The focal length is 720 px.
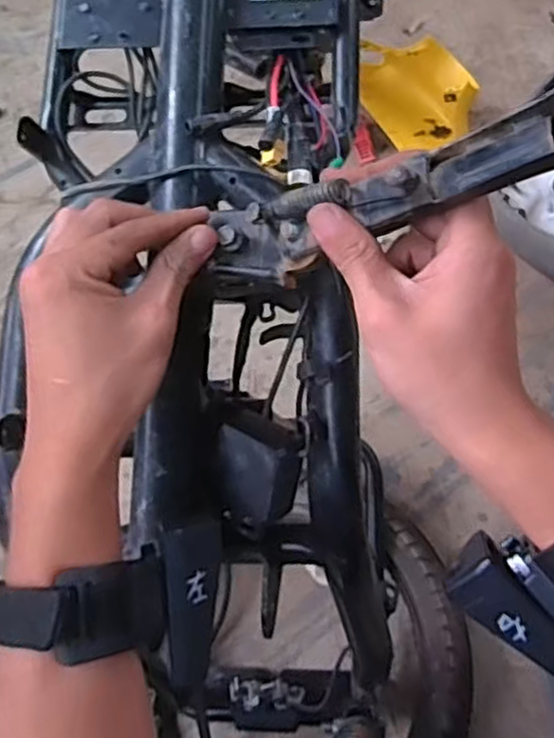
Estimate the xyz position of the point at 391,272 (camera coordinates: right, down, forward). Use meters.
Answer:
(0.052, -0.045, 0.315)

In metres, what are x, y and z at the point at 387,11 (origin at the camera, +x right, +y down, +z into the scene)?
(0.193, -0.628, 1.153)

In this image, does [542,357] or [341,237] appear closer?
[341,237]

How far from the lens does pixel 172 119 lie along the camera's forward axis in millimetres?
440

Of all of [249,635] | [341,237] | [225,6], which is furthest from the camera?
[249,635]

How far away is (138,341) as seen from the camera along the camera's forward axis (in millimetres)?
345

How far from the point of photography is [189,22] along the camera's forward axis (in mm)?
434

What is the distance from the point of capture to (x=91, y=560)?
34.1 cm

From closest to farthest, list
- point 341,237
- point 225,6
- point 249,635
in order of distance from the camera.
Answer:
point 341,237 < point 225,6 < point 249,635

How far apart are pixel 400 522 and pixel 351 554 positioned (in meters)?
0.330

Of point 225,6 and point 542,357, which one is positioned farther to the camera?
point 542,357

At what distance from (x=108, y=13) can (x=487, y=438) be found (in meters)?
0.374

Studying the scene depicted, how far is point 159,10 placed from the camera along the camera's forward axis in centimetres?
45.9

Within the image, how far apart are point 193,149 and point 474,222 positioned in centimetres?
20.8

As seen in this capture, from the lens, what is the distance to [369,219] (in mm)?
320

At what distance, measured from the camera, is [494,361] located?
11.80 inches

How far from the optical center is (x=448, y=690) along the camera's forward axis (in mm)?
706

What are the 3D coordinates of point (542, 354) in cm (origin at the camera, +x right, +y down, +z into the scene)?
(33.5, -2.5, 88.0)

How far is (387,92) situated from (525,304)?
0.401 m

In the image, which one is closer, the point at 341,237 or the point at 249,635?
the point at 341,237

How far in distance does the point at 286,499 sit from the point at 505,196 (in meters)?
0.575

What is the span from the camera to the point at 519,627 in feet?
1.106
